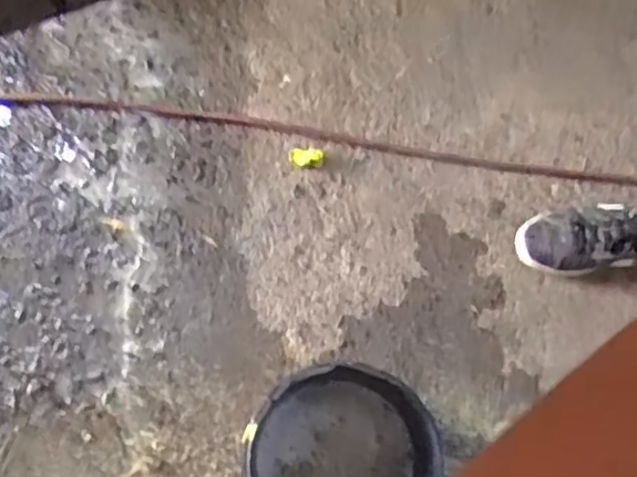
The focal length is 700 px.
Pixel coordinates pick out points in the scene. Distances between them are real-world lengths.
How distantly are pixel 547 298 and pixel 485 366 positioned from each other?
0.159 m

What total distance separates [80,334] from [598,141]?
3.073ft

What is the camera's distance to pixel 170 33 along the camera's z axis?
4.284 feet

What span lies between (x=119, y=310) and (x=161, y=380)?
13.5cm

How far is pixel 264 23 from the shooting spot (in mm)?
1326

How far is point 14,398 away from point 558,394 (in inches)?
38.72

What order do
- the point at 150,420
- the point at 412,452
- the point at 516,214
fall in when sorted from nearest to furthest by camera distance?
the point at 412,452
the point at 150,420
the point at 516,214

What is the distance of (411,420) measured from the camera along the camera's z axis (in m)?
0.928

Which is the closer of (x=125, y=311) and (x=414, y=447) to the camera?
(x=414, y=447)

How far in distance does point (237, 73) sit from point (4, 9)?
0.650 metres

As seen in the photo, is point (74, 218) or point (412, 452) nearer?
point (412, 452)

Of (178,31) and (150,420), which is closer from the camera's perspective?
(150,420)

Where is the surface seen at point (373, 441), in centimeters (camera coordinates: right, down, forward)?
(7.3, 27.0, 92.8)

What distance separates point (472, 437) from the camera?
107.4cm

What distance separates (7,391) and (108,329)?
175 millimetres

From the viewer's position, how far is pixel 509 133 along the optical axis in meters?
1.278

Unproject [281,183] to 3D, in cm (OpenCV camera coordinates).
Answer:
(-6.4, -9.6, 120.2)

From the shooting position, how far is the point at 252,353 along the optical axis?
1.097m

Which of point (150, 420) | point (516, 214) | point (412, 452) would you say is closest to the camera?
point (412, 452)

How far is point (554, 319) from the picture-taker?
3.803ft

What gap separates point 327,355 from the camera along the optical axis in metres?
1.113

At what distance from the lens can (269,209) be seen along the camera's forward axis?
1194 millimetres

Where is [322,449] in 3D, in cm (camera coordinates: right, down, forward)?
(0.6, 28.0, 92.0)
